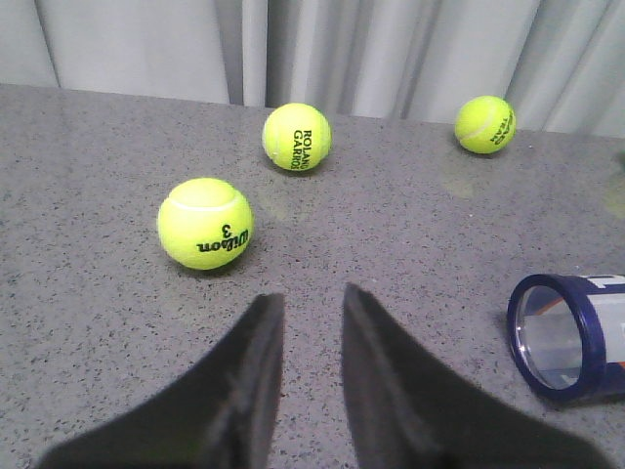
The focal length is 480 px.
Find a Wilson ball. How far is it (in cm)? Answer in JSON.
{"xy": [205, 222], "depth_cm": 32.8}
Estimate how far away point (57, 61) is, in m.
0.554
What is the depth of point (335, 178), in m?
0.495
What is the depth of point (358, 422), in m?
0.093
